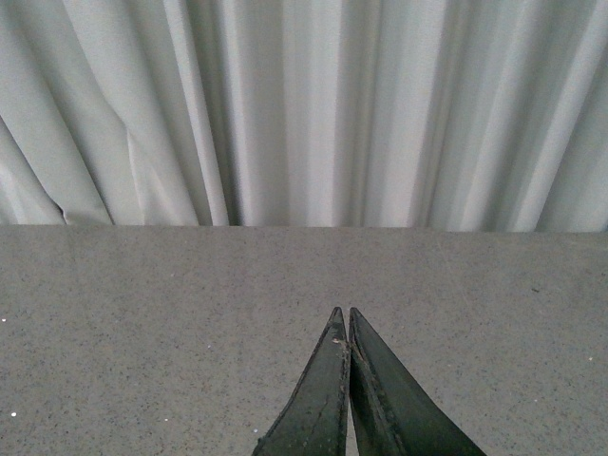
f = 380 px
Would you say the point at (287, 266) sits under 30 centimetres away from the camera? (yes/no) No
Tell me: the point at (465, 431) or the point at (241, 166), which is nearer the camera? The point at (465, 431)
From the camera's point of view, is the point at (579, 131) more than 100 centimetres away? (yes/no) No
How far away from the viewer does the point at (156, 254) sit in cm? Round it. Write numbers in words. Fifty-nine centimetres
